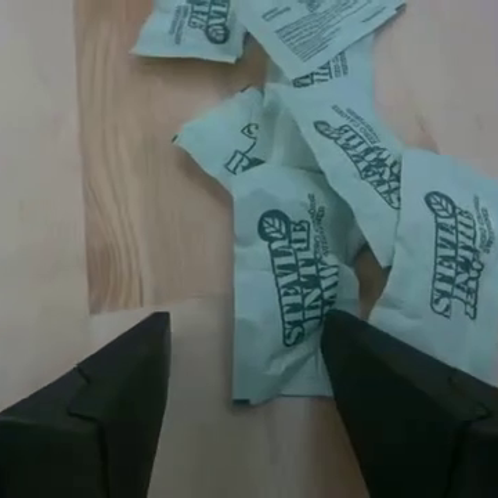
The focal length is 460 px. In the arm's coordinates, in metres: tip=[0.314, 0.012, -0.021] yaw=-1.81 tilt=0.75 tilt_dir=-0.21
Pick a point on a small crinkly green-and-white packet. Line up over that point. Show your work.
Small crinkly green-and-white packet: pixel (437, 310)
Spot straight below the gripper: (251, 328)
Error right in the image ~ 0.042 m
Error up in the image ~ 0.003 m
Image right, in the arm's axes = (cos(yaw), sin(yaw)) = (cos(-1.81), sin(-1.81)) = (-0.237, -0.972)
Image up, in the arm's axes = (-sin(yaw), cos(yaw)) = (0.972, -0.237)
Move = error right * image right + error up * image up = 0.042 * (-0.237, -0.972) + 0.003 * (0.972, -0.237) = (-0.007, -0.042) m
Target = tip + move = (0.314, 0.012) + (-0.007, -0.042) = (0.307, -0.030) m
Length of the move = sqrt((-0.007)**2 + (-0.042)**2) = 0.043 m
Lined up already (within 0.02 m)? 0.043 >= 0.02, so no
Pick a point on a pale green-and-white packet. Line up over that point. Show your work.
Pale green-and-white packet: pixel (354, 144)
Spot straight below the gripper: (251, 328)
Error right in the image ~ 0.027 m
Error up in the image ~ 0.046 m
Image right, in the arm's axes = (cos(yaw), sin(yaw)) = (cos(-1.81), sin(-1.81)) = (-0.237, -0.972)
Image up, in the arm's axes = (-sin(yaw), cos(yaw)) = (0.972, -0.237)
Move = error right * image right + error up * image up = 0.027 * (-0.237, -0.972) + 0.046 * (0.972, -0.237) = (0.038, -0.037) m
Target = tip + move = (0.314, 0.012) + (0.038, -0.037) = (0.352, -0.025) m
Length of the move = sqrt(0.038**2 + (-0.037)**2) = 0.053 m
Lined up already (within 0.02 m)? 0.053 >= 0.02, so no
